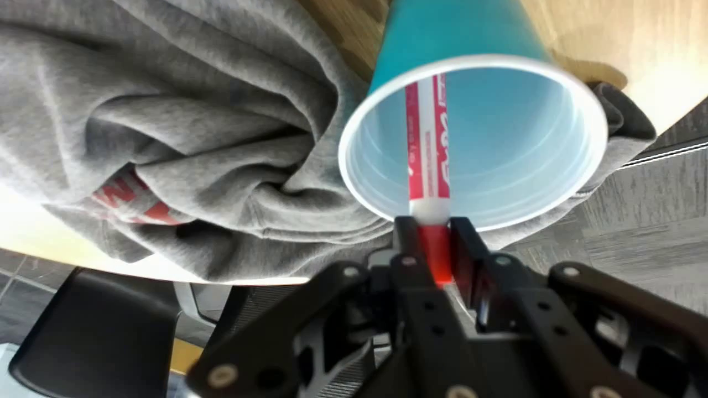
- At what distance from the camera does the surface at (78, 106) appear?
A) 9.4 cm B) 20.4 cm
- B)
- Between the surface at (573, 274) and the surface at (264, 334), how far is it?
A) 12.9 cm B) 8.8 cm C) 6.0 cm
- B)
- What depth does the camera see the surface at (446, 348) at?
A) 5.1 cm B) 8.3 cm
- B)
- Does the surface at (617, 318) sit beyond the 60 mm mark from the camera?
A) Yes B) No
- A)
